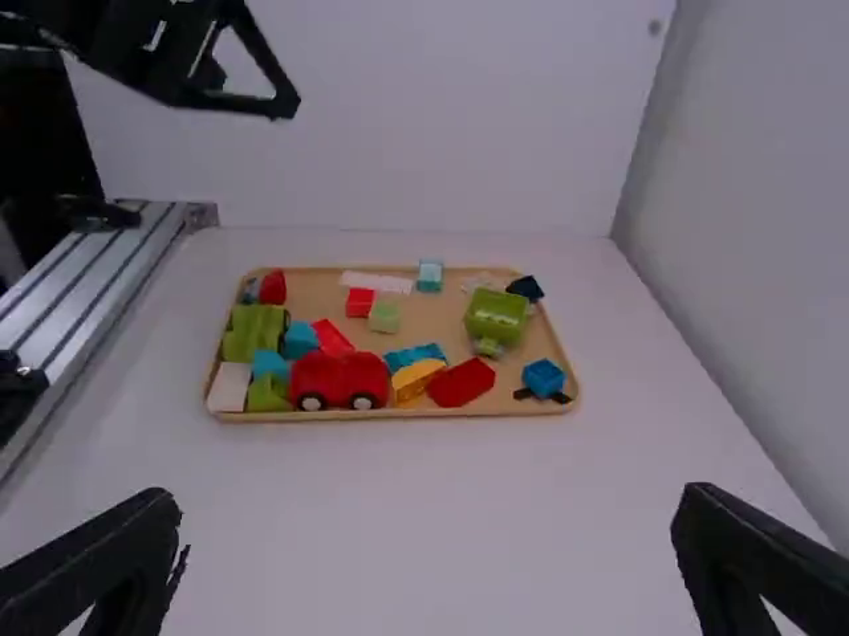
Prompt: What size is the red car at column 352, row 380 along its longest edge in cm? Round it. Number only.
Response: 9

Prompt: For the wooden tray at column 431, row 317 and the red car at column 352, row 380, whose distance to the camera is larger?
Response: wooden tray

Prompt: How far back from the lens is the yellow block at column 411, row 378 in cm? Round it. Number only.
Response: 50

